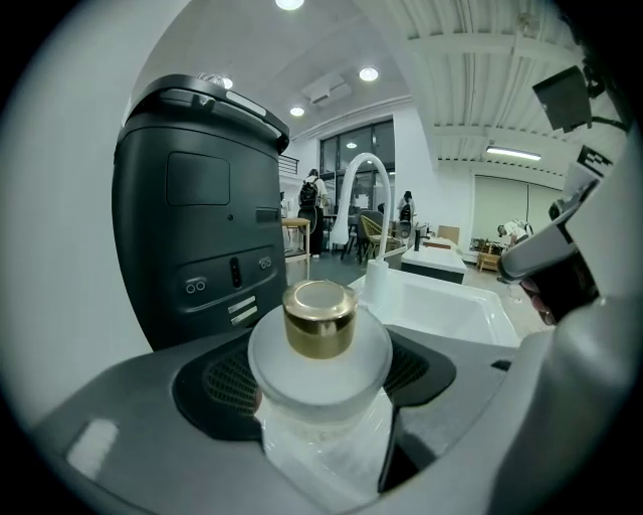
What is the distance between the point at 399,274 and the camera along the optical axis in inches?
22.92

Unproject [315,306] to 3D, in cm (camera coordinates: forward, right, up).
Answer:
(7.3, -0.3, -2.5)

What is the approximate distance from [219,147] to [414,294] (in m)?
0.766

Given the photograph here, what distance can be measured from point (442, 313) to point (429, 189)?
4.480 meters

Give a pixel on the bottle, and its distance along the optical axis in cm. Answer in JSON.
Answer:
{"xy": [324, 387], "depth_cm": 6.1}

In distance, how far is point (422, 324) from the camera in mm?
471

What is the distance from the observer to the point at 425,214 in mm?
3717

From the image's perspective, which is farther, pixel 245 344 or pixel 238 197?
pixel 238 197

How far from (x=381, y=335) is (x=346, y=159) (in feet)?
20.286

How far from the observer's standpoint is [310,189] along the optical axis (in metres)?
2.243

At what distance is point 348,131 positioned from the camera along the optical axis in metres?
4.685

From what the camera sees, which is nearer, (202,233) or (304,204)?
(202,233)

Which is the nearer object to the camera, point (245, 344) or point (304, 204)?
point (245, 344)

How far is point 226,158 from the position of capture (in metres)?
0.318

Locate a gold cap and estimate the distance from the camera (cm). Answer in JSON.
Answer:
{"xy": [320, 320], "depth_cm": 6.7}

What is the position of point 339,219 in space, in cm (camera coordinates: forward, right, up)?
(23.2, 2.7, 5.6)

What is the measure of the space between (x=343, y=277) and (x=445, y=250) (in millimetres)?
1164

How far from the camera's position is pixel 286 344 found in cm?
8.0

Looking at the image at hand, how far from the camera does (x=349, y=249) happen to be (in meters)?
2.984
